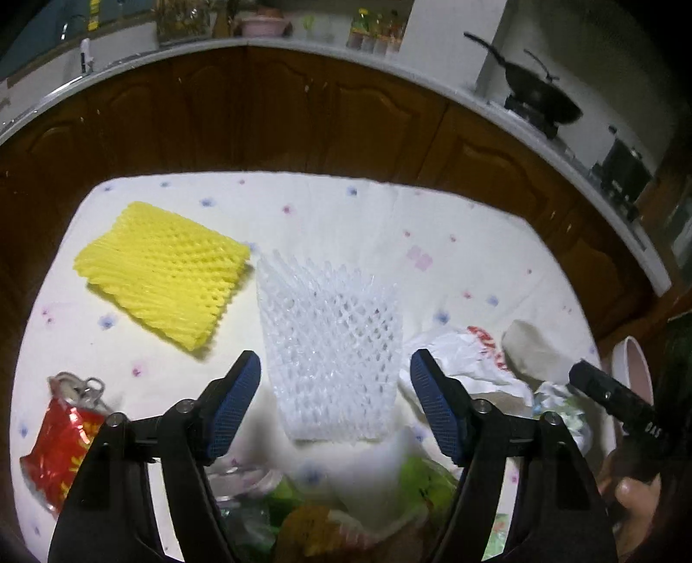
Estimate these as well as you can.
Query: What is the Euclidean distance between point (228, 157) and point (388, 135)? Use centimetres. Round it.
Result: 81 centimetres
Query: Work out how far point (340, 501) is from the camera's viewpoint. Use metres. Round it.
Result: 0.12 metres
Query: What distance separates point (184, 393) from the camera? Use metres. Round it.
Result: 0.14 metres
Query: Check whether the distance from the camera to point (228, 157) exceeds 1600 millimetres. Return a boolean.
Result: false
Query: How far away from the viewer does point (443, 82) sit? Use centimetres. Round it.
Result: 56 centimetres
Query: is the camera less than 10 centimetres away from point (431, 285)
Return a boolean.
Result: false
